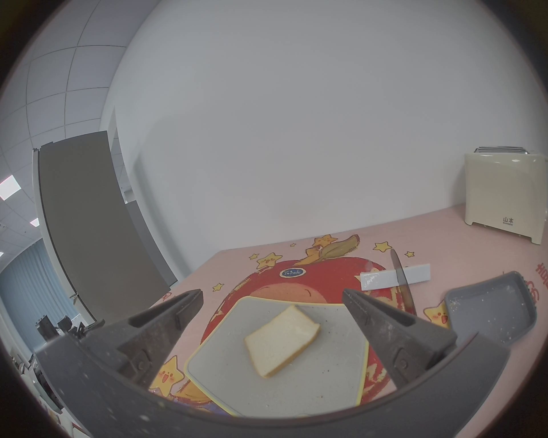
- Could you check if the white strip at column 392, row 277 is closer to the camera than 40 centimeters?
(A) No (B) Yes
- (B)
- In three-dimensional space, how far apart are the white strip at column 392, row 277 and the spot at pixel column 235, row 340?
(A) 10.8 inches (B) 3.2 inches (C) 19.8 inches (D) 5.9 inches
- (A)
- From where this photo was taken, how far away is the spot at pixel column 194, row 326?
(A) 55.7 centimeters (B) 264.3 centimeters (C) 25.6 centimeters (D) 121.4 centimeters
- (C)
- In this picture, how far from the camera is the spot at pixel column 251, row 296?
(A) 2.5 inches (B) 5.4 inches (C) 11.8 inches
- (C)
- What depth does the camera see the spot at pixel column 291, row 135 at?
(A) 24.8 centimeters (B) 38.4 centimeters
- (B)
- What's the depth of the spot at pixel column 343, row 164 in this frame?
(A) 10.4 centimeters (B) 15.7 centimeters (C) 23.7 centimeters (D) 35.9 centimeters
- (D)
